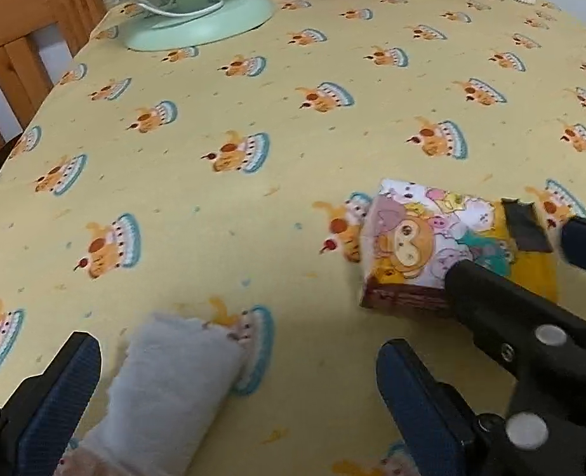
Estimate the distance between the camera and the surface at column 12, row 454.
(A) 5.4 centimetres
(B) 1.9 centimetres
(C) 3.2 centimetres
(A)

As seen in the photo, which lies farther from the camera: the yellow tablecloth near column 295, row 144 or the rolled grey-and-pink sock near column 149, row 429?
(A) the yellow tablecloth
(B) the rolled grey-and-pink sock
(A)

What is the Euclidean distance between the surface at column 378, row 429 and the yellow tablecloth near column 295, row 144?
(A) 8.5 centimetres
(B) 15.6 centimetres
(B)

Which one is closer to the lens, the surface at column 423, row 61 or the surface at column 122, row 228, in this image?
(A) the surface at column 122, row 228
(B) the surface at column 423, row 61
(A)

The surface at column 156, row 468 is how far from the camera?
(A) 5.1 centimetres
(B) 9.9 centimetres
(B)

Quick one: the surface at column 378, row 429 or the surface at column 236, row 280, which is farther out from the camera?
(A) the surface at column 236, row 280
(B) the surface at column 378, row 429
(A)

From this vantage point, how far off is the surface at column 527, row 301?
(A) 17.5 centimetres
(B) 37.7 centimetres
(C) 8.2 centimetres
(C)

